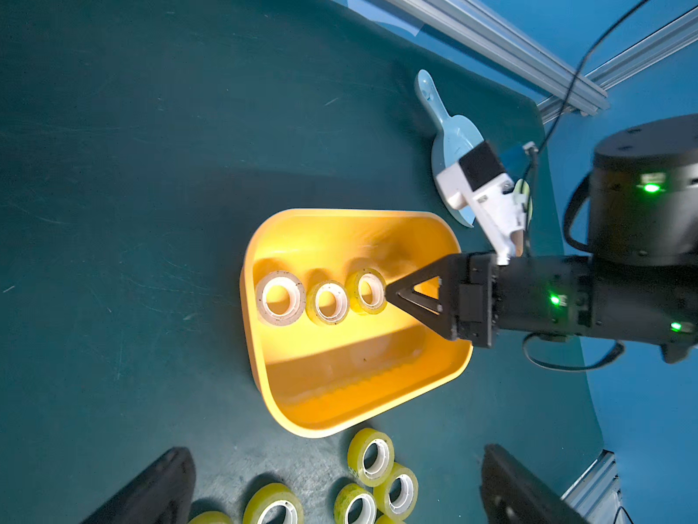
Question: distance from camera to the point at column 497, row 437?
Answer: It's roughly 16.7 inches from the lens.

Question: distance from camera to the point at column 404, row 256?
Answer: It's roughly 14.3 inches from the lens.

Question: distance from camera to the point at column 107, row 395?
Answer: It's roughly 7.7 inches from the lens.

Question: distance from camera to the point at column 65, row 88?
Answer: It's roughly 8.4 inches from the lens.

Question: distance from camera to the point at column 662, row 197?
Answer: It's roughly 6.0 inches from the lens.

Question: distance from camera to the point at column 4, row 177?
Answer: It's roughly 7.3 inches from the lens.

